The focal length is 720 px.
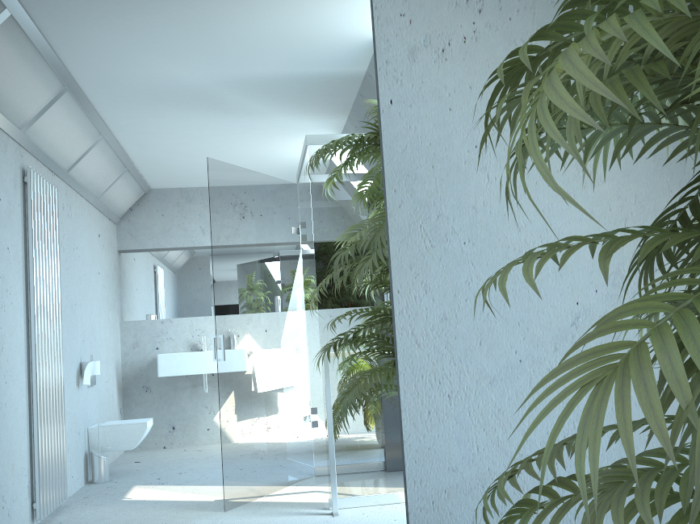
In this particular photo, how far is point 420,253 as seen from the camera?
1.82 meters

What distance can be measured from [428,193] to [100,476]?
106 cm

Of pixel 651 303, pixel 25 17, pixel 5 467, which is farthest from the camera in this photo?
pixel 25 17

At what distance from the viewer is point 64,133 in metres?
1.76

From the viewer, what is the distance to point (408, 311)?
1.80 metres

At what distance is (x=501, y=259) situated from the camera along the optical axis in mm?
1846

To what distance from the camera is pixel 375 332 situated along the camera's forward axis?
1800 mm

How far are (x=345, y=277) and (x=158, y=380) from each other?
0.52m

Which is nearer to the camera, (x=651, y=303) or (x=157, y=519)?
(x=651, y=303)

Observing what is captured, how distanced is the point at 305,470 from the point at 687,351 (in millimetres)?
1305

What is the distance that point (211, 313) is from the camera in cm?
175

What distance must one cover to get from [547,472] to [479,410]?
0.77 ft

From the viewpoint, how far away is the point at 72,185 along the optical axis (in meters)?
1.75

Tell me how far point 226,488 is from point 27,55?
1165 mm

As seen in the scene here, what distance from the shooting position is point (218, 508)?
5.59 feet

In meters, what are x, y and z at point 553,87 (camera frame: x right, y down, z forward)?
(0.17, -0.14, 0.59)

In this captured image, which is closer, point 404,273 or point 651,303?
point 651,303

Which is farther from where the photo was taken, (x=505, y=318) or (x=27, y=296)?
(x=505, y=318)

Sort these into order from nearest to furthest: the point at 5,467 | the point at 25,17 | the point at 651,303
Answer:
the point at 651,303
the point at 5,467
the point at 25,17

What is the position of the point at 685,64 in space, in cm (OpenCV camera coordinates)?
(32, -19, 70)

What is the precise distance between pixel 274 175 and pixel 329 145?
16 cm

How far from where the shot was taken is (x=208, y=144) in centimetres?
180

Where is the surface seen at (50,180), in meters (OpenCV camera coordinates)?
(-0.73, -0.20, 1.74)
